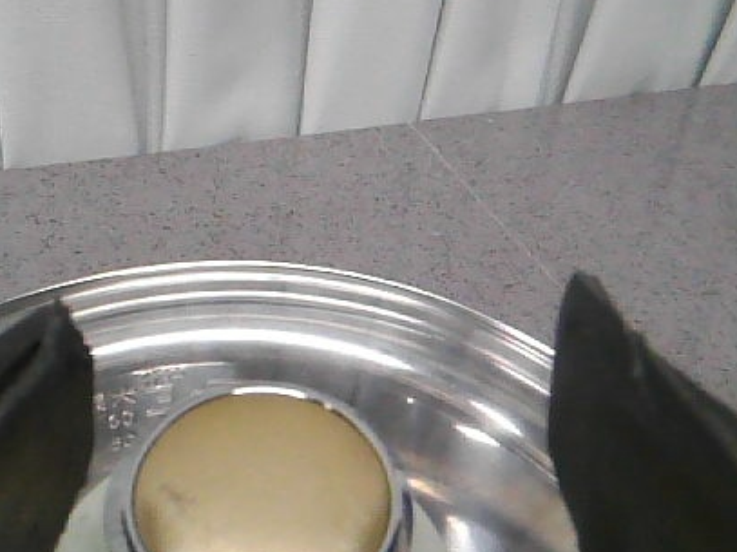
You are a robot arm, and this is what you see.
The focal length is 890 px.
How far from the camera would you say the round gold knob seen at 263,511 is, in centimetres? 13.3 centimetres
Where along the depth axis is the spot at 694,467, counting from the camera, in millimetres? 84 millimetres
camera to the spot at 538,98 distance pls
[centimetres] 67.7 centimetres
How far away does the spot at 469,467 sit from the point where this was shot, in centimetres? 25.1 centimetres
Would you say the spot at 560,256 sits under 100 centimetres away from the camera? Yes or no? yes
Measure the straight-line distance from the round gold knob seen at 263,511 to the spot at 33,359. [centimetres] 5.1 centimetres
